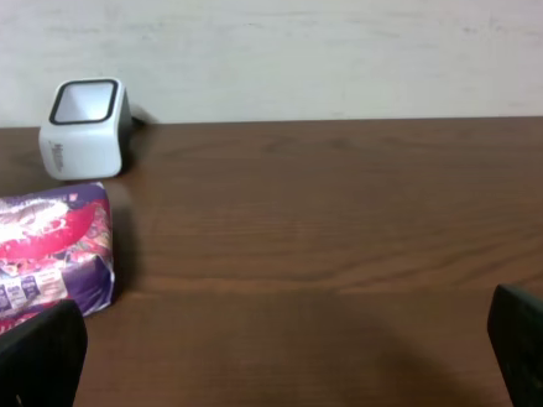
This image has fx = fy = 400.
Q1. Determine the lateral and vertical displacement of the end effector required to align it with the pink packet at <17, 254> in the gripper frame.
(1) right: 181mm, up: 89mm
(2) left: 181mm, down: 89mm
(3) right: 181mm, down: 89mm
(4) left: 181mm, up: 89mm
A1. 2

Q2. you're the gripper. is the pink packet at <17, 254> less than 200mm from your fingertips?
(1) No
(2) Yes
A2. 1

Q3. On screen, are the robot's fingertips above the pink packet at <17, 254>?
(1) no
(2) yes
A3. 1

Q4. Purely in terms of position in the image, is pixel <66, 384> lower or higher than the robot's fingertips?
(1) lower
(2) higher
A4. 1

